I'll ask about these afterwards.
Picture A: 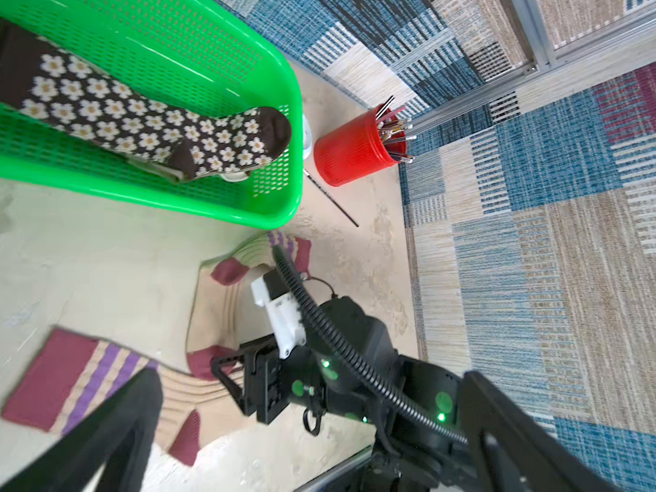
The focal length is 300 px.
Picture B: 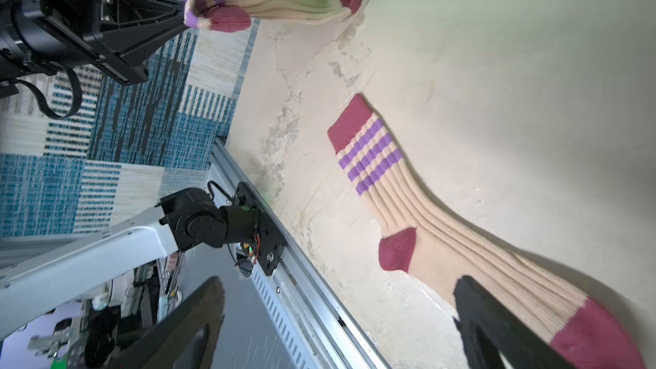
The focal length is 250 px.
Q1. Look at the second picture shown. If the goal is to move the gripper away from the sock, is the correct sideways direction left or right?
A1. right

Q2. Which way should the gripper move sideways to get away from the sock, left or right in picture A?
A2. right

